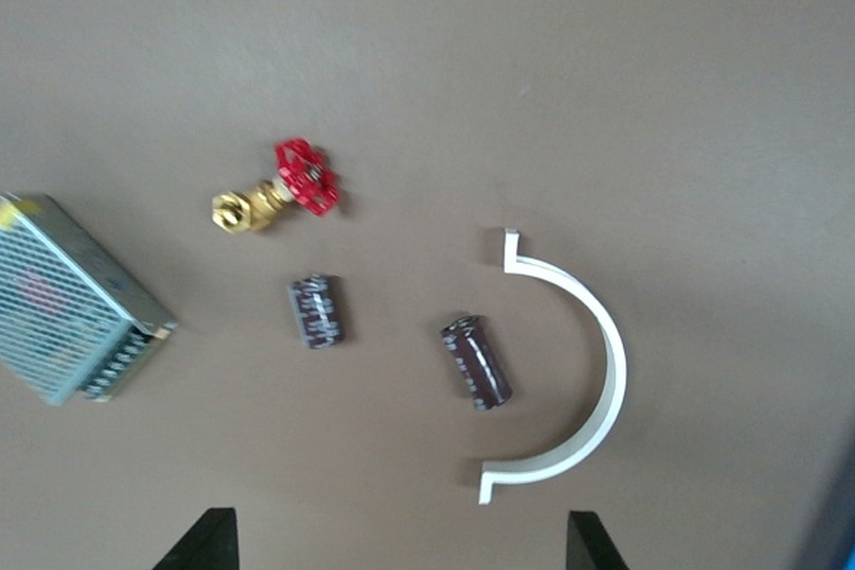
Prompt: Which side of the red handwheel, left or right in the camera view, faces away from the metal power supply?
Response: right

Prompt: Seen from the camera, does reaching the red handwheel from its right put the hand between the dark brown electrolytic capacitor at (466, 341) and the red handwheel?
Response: yes

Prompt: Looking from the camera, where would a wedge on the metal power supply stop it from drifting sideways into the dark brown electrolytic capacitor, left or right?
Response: right

